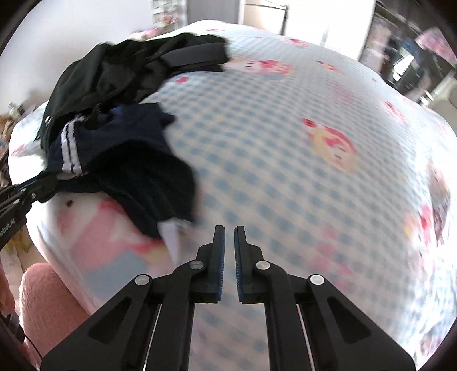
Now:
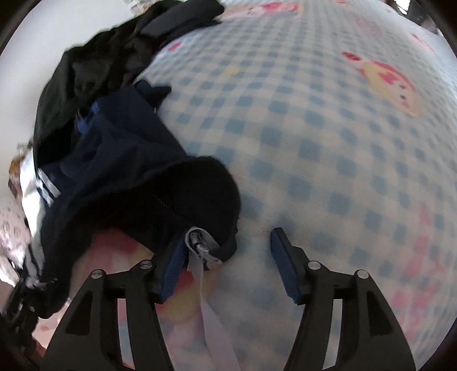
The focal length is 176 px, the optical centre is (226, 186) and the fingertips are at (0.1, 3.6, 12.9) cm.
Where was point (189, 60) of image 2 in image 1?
[191, 99]
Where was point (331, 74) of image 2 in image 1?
[285, 135]
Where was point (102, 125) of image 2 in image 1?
[120, 124]
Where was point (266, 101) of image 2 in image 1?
[234, 147]
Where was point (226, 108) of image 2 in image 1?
[208, 145]
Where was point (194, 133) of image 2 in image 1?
[184, 155]
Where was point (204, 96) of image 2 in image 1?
[196, 132]
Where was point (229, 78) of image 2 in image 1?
[216, 124]
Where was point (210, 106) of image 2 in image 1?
[198, 140]
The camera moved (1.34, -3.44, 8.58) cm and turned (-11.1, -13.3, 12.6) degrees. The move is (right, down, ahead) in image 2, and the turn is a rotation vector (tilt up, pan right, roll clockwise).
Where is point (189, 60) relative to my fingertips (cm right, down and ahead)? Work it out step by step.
Same point in image 1: (191, 99)
Lens distortion: large, but it mostly cancels out here
With the camera's turn undone = (191, 99) rotated by (11.1, 13.3, -12.6) degrees = (207, 62)
Disparity in x = 207 − 189 = 18 px
Pixels from centre = 207 − 226 = -19 px
Depth = (focal length × move right − pixels from centre × move ahead) ÷ disparity = (176 × 1.34 − (-19) × 8.58) ÷ 18 = (235.84 − (-163.02)) ÷ 18 = 398.86 ÷ 18 = 22.2 cm
Right of the camera ≈ -6.0 cm
Down from the camera ≈ -20.1 cm
Offset = (right, down, depth) − fingertips = (-6.0, -20.1, 22.2) − (0.1, 3.6, 12.9) = (-6.1, -23.7, 9.3) cm
Between the fingers? no
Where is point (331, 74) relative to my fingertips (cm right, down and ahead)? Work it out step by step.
Same point in image 1: (285, 135)
Lens distortion: too large to triangulate
Depth ≈ 14.6 cm
Right of the camera ≈ 12.2 cm
Down from the camera ≈ -13.1 cm
Offset = (right, down, depth) − fingertips = (12.2, -13.1, 14.6) − (0.1, 3.6, 12.9) = (12.1, -16.7, 1.7) cm
Between the fingers? no
